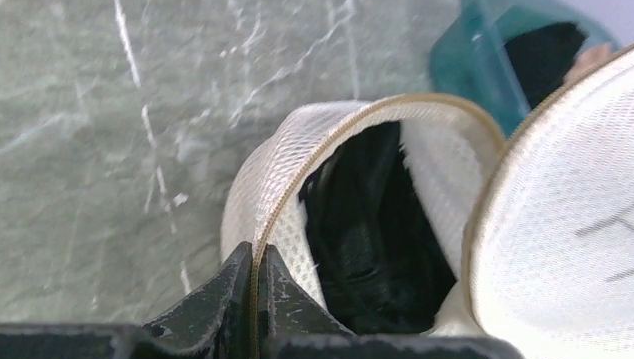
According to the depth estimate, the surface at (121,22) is 27 cm from the camera.
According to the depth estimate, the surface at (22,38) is 23 cm from the camera.
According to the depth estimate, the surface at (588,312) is 19 cm from the camera.
